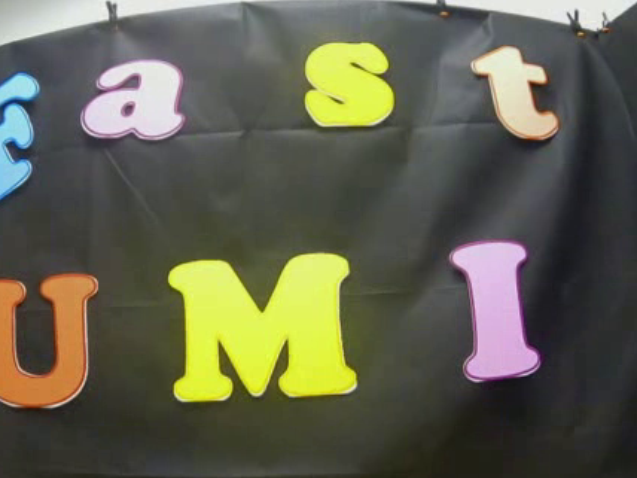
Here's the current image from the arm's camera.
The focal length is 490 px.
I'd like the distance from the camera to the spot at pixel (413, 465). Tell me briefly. Estimated at 78.4 centimeters.
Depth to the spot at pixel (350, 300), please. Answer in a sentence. The spot at pixel (350, 300) sits about 86.2 centimeters away.
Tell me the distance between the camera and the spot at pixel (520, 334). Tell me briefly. Depth: 83.8 centimeters.
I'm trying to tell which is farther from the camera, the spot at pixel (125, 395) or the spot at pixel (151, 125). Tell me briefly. The spot at pixel (151, 125), I'd say.
